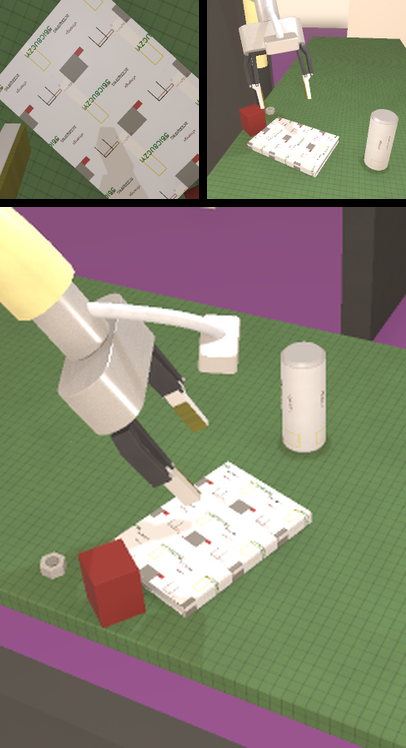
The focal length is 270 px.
Give me the direct distance from the book at pixel (115, 103) to the spot at (98, 157). A rough figure will do. About 5 centimetres.
From this vantage point, how far off is the book at pixel (115, 103)? A rough figure will do. The book at pixel (115, 103) sits about 25 centimetres away.
Calculate the distance from the spot at (176, 134) to the spot at (39, 53). A rough figure will do. I get 14 centimetres.
Tell me the distance from the viewpoint to the spot at (118, 2). A rough figure will do. About 25 centimetres.
The spot at (118, 2) to the spot at (29, 173), how far? A rough figure will do. My estimate is 19 centimetres.
Is the spot at (130, 125) more distant from the camera than 40 centimetres? Return a boolean. False
What's the camera depth reading for the spot at (170, 66)? A rough figure will do. The camera is 24 centimetres from the spot at (170, 66).
How far into the scene is the spot at (98, 157), counting from the camera? A rough figure will do. 25 centimetres, roughly.
